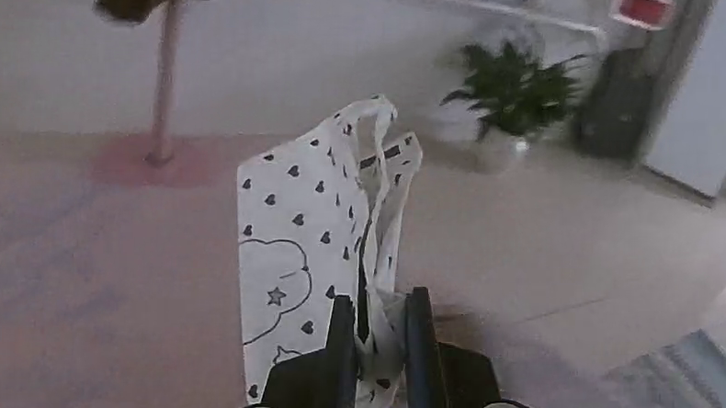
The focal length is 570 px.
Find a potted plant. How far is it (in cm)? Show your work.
Location: (519, 96)
Edge pixels: (491, 171), (522, 47)
Size in the image = √((522 − 491)² + (171 − 47)²) = 128 px
Real size ≈ 46.7 cm
Depth = focal length × real size / size in the image = 570 × 46.7 / 128 = 208.0 cm
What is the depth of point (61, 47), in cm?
137.6
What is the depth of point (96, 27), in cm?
139.1
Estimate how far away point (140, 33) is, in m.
1.457
